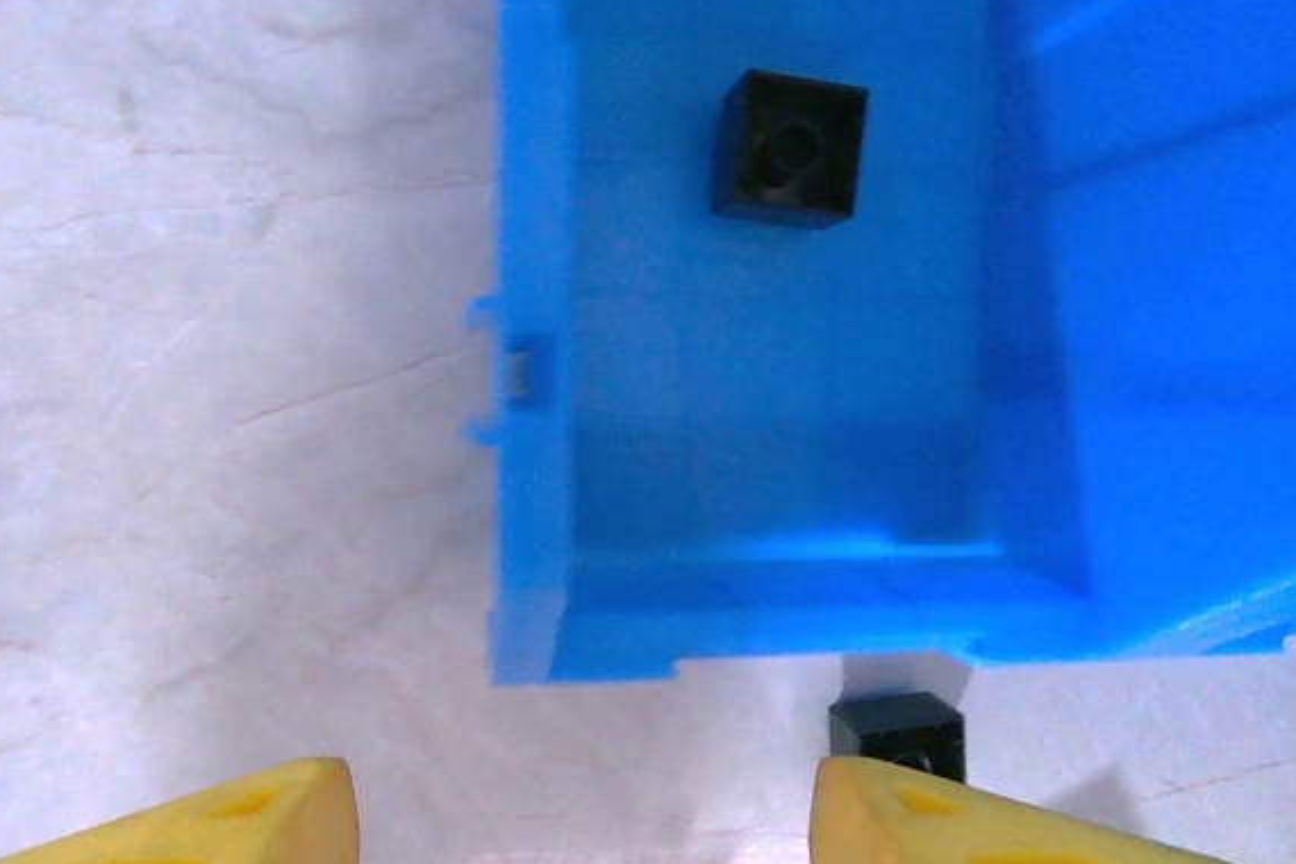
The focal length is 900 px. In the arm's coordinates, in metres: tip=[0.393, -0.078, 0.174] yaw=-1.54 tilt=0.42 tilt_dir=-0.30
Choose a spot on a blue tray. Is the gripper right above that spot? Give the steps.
Blue tray: pixel (535, 492)
Where the gripper would land: (526, 647)
Offset right in the picture ≈ 0.000 m
Offset up in the picture ≈ 0.029 m
Picture right, in the arm's axes = (cos(yaw), sin(yaw)) = (cos(-1.54), sin(-1.54)) = (0.031, -1.000)
Picture up, in the arm's axes = (-sin(yaw), cos(yaw)) = (1.000, 0.031)
Move = offset right × picture right + offset up × picture up = 0.000 × (0.031, -1.000) + 0.029 × (1.000, 0.031) = (0.029, 0.001) m
Goal = tip + move = (0.393, -0.078) + (0.029, 0.001) = (0.422, -0.077) m
Length of the move = √(0.029² + 0.001²) = 0.029 m
Lined up (within 0.02 m)? 0.029 ≥ 0.02, so no
